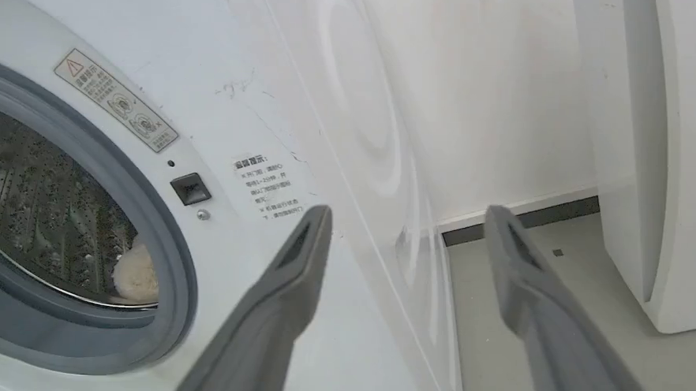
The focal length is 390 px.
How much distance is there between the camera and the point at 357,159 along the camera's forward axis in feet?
1.212

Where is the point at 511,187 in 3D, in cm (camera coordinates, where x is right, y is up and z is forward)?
(35.1, 1.7, 79.2)

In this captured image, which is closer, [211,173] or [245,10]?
[245,10]

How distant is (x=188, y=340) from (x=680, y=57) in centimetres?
54.3

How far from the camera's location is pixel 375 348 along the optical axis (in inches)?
13.12

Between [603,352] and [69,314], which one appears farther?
[69,314]

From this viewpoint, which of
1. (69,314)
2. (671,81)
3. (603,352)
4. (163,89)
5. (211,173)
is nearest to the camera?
(603,352)

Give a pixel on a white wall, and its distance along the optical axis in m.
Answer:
(498,57), 0.673 m

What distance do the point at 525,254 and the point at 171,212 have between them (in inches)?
11.70

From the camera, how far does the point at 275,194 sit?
27.1 cm

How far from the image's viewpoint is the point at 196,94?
24.4cm

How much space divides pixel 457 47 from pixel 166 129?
0.557m

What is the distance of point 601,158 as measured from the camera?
540 millimetres

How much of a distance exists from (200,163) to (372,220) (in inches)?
5.92

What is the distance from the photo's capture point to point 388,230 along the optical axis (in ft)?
1.329

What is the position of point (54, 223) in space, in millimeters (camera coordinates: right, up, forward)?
(-400, -39, 578)

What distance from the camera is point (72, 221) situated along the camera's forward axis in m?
0.599

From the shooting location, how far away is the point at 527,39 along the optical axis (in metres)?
0.648
